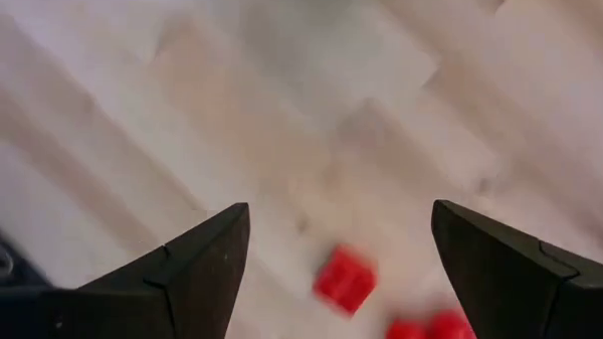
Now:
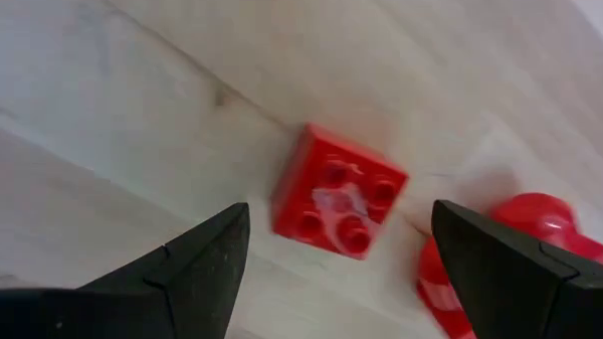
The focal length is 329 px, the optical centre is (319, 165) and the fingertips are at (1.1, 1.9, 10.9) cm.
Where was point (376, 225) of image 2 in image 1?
[360, 301]
